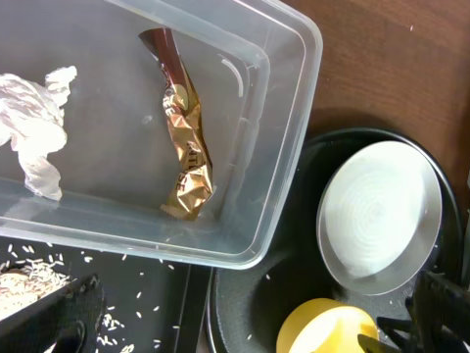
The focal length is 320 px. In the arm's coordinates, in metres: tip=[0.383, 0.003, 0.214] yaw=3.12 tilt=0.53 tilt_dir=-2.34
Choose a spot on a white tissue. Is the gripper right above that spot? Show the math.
White tissue: at (11, 111)
Spot straight below the gripper: (176, 198)
Gap right in the image ≈ -0.110 m
Gap up in the image ≈ 0.067 m
Image right, in the arm's axes = (cos(yaw), sin(yaw)) = (cos(3.12), sin(3.12)) = (-1.000, 0.022)
Image up, in the arm's axes = (-sin(yaw), cos(yaw)) = (-0.022, -1.000)
Move = gap right × image right + gap up × image up = -0.110 × (-1.000, 0.022) + 0.067 × (-0.022, -1.000) = (0.109, -0.069) m
New position = tip + move = (0.383, 0.003) + (0.109, -0.069) = (0.492, -0.066) m
Distance to move = √(0.109² + (-0.069)²) = 0.129 m
Lined up (within 0.02 m)? 0.129 ≥ 0.02, so no
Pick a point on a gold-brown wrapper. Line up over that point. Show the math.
Gold-brown wrapper: at (192, 192)
Spot straight below the gripper: (176, 198)
Gap right in the image ≈ 0.013 m
Gap up in the image ≈ 0.005 m
Image right, in the arm's axes = (cos(yaw), sin(yaw)) = (cos(3.12), sin(3.12)) = (-1.000, 0.022)
Image up, in the arm's axes = (-sin(yaw), cos(yaw)) = (-0.022, -1.000)
Move = gap right × image right + gap up × image up = 0.013 × (-1.000, 0.022) + 0.005 × (-0.022, -1.000) = (-0.013, -0.005) m
New position = tip + move = (0.383, 0.003) + (-0.013, -0.005) = (0.370, -0.002) m
Distance to move = √((-0.013)² + (-0.005)²) = 0.014 m
Lined up to begin with (within 0.02 m)? 0.014 < 0.02, so yes
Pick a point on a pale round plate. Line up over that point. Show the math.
Pale round plate: at (379, 217)
Spot straight below the gripper: (176, 198)
Gap right in the image ≈ 0.251 m
Gap up in the image ≈ -0.039 m
Image right, in the arm's axes = (cos(yaw), sin(yaw)) = (cos(3.12), sin(3.12)) = (-1.000, 0.022)
Image up, in the arm's axes = (-sin(yaw), cos(yaw)) = (-0.022, -1.000)
Move = gap right × image right + gap up × image up = 0.251 × (-1.000, 0.022) + (-0.039) × (-0.022, -1.000) = (-0.250, 0.045) m
New position = tip + move = (0.383, 0.003) + (-0.250, 0.045) = (0.133, 0.048) m
Distance to move = √((-0.250)² + 0.045²) = 0.254 m
Lined up to begin with (within 0.02 m)? 0.254 ≥ 0.02, so no
